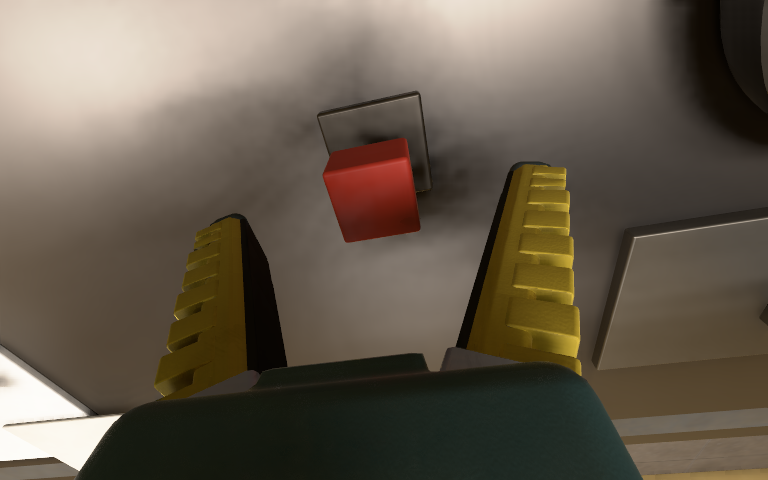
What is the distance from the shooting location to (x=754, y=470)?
7.084 ft

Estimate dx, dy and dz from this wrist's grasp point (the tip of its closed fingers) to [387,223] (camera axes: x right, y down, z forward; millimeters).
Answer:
(5, 2, 12)

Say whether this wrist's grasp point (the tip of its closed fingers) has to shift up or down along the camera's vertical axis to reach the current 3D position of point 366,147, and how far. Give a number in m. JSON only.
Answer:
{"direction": "up", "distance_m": 0.034}

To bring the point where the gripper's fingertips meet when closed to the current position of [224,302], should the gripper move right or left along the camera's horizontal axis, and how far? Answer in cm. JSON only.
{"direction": "left", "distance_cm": 4.1}

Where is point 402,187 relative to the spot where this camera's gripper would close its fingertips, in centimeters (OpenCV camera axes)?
(1.1, -1.3, 0.1)

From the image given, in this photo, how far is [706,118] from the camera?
0.19m

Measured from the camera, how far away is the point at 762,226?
0.712ft

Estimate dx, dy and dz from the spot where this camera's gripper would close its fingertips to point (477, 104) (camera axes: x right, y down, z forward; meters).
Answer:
(0.057, -0.069, 0.047)

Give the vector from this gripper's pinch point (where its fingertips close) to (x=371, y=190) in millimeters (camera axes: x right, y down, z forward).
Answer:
(-2, -12, 3)

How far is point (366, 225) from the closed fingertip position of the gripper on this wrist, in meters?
0.01

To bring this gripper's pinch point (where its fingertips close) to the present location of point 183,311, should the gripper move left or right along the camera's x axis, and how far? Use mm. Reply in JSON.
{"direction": "left", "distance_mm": 53}

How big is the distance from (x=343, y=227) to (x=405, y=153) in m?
0.04

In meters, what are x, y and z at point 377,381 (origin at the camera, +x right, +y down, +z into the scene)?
(-0.001, 0.022, 0.051)

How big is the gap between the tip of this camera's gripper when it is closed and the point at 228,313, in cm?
7.2

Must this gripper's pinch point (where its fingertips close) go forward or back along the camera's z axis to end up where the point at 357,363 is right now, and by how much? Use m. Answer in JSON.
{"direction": "back", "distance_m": 0.081}

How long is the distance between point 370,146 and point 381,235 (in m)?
0.04

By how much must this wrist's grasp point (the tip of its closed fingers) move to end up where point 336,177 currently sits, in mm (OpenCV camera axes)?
(-17, -17, -1)

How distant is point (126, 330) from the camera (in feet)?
1.01

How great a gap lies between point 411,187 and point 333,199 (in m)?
0.04

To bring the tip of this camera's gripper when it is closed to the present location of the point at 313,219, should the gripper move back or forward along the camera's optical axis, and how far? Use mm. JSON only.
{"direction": "forward", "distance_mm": 94}
